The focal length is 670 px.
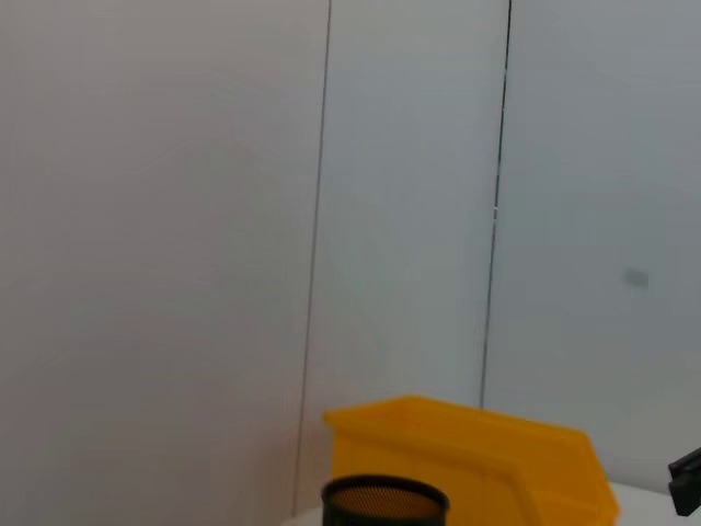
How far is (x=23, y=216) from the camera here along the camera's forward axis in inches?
16.77

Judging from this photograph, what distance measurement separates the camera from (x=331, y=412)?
582 mm

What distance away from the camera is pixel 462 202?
907 millimetres

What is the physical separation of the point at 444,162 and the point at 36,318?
22.07 inches

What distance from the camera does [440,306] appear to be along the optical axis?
873mm

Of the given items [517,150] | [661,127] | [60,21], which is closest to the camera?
[60,21]

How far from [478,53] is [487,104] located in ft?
0.241

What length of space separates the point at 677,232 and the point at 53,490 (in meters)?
0.752

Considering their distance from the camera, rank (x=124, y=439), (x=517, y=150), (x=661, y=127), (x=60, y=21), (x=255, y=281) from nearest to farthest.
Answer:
(x=60, y=21), (x=124, y=439), (x=255, y=281), (x=661, y=127), (x=517, y=150)

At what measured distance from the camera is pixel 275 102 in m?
0.602

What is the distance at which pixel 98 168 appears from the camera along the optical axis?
1.526 ft

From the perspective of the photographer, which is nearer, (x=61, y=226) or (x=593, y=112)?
(x=61, y=226)

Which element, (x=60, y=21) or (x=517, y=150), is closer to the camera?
(x=60, y=21)

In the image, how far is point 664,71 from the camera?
2.821 ft

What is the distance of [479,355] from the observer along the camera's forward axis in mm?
976

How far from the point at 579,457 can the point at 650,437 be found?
0.335 m

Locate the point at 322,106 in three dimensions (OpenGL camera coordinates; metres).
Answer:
(-0.020, 0.157, -0.657)

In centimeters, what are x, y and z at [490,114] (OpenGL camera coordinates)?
(21.0, 21.7, -95.9)

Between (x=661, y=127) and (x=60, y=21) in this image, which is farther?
(x=661, y=127)

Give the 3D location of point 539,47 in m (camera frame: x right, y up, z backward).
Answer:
(0.280, 0.312, -0.962)

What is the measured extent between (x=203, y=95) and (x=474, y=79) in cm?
49.4

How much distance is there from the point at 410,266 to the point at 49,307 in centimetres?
45.5

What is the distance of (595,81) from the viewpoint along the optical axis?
91.2cm
